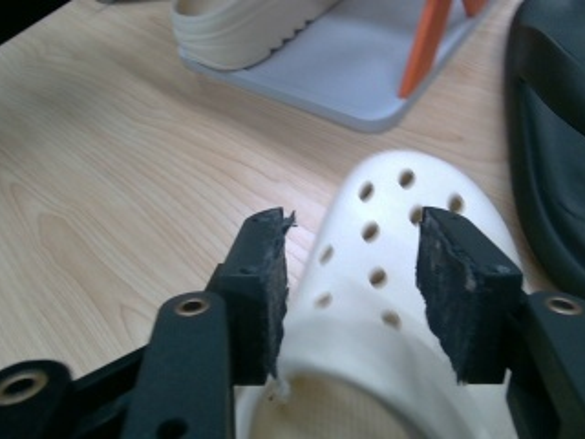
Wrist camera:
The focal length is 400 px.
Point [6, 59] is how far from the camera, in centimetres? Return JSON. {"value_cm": 49.5}
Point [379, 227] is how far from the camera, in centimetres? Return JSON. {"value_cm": 16.4}
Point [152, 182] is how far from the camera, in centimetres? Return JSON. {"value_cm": 31.4}
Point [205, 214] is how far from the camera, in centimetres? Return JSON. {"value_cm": 28.1}
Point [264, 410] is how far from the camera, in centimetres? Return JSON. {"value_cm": 20.0}
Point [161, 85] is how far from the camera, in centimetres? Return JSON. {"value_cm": 38.4}
